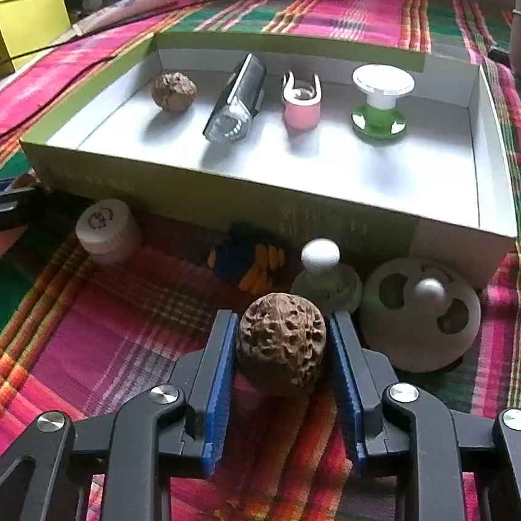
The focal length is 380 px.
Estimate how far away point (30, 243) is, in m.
0.174
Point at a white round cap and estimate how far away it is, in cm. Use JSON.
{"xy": [108, 230], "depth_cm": 15.1}
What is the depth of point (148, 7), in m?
0.414
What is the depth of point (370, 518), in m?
0.091
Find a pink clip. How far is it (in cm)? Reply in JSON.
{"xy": [303, 100], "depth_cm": 21.6}
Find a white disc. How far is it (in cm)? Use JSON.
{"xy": [427, 303], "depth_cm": 11.8}
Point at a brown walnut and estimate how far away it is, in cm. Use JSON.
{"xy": [281, 350], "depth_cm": 10.2}
